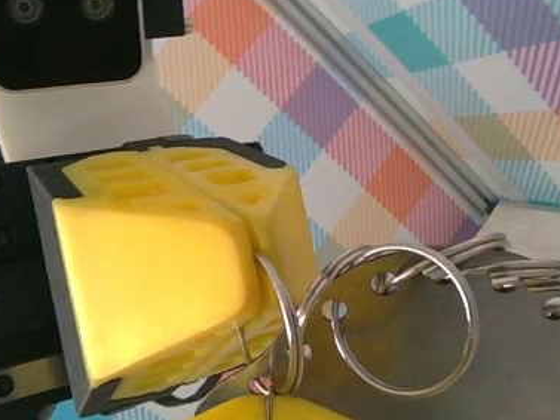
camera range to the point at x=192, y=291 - 9.3 centimeters
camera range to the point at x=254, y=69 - 79.9 centimeters
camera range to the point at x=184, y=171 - 12.3 centimeters
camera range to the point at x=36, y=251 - 14.8 centimeters
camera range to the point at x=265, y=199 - 10.1 centimeters
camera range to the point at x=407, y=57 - 74.7 centimeters
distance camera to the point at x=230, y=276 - 9.1 centimeters
